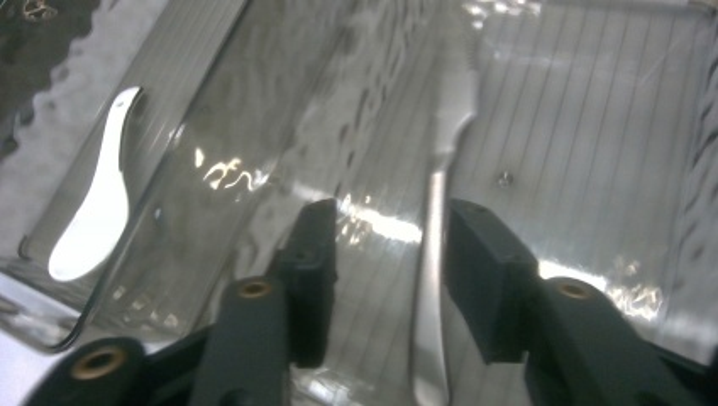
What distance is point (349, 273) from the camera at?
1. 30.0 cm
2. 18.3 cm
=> 2
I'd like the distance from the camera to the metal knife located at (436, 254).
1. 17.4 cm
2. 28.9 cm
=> 1
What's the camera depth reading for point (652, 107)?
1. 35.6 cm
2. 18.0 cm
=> 2
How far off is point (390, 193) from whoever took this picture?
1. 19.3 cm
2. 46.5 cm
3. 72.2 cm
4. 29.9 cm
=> 1
